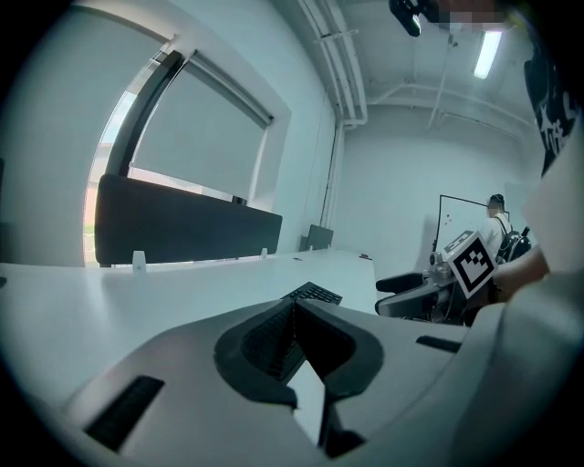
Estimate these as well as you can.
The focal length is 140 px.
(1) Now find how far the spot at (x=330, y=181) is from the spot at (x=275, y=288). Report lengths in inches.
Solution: About 66.2 in.
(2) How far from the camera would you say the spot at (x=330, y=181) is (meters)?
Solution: About 1.736 m.
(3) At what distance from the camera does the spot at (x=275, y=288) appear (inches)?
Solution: About 16.2 in.
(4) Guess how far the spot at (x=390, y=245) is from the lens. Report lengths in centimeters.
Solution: About 167.1 cm.
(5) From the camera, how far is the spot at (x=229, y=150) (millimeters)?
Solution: About 698 mm.
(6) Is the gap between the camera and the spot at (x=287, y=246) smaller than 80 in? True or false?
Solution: True.
